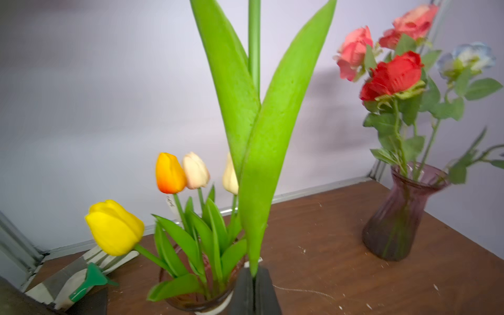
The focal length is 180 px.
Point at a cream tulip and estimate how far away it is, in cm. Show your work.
Pixel: (195, 167)
Edges: (192, 152), (199, 187)
Span in the image = √((199 − 192)² + (187 − 152)²) = 36 px
Actual span ≈ 4.4 cm
Distance = focal length × actual span / span in the image = 180 × 4.4 / 36 = 22.0 cm
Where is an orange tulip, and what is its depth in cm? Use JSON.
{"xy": [170, 175], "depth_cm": 19.5}
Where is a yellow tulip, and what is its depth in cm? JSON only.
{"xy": [116, 227], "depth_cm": 14.0}
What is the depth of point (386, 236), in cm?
41.7
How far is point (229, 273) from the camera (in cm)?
21.0
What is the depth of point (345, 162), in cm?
67.6
